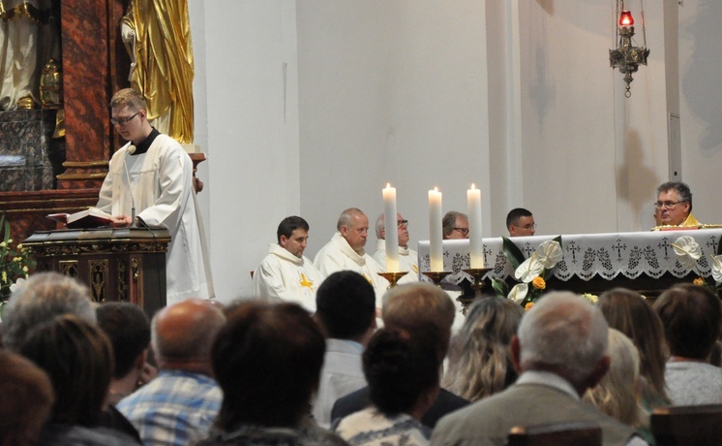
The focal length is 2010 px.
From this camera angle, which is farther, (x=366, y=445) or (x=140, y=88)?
(x=140, y=88)

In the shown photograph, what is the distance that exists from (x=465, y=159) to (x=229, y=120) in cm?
273

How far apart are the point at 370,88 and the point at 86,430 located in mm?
16966

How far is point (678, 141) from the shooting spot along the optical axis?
21508 millimetres

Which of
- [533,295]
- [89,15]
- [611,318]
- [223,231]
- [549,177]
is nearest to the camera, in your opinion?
[611,318]

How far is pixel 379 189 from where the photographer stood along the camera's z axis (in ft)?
69.0

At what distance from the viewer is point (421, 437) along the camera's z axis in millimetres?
4985

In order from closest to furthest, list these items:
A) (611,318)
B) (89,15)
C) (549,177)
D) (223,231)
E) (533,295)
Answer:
(611,318) < (533,295) < (89,15) < (223,231) < (549,177)

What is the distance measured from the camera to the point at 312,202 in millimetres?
21330

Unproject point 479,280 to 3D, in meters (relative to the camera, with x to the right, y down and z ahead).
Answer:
(0.52, 0.25, 8.77)

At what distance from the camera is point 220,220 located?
18.6 metres

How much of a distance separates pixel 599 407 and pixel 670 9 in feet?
53.0

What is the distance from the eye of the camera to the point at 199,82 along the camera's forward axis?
18258 mm

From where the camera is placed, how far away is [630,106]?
21371 mm

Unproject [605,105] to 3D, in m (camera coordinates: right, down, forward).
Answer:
(2.64, -1.27, 21.67)

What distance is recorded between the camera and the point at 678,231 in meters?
11.2

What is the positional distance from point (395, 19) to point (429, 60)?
0.60m

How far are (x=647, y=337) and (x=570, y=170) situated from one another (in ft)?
50.9

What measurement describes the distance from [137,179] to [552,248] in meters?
3.64

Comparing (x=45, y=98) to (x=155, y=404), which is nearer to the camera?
(x=155, y=404)

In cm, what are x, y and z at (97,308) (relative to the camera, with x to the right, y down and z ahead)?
(-84, 27, 642)

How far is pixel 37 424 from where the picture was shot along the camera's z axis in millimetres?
3803

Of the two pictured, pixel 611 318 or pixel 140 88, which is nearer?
pixel 611 318
